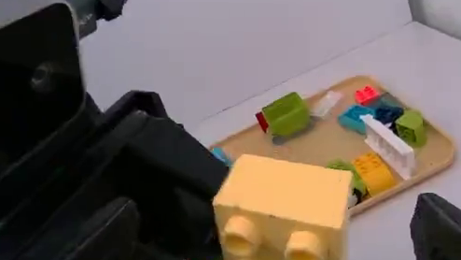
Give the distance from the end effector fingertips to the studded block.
1 centimetre

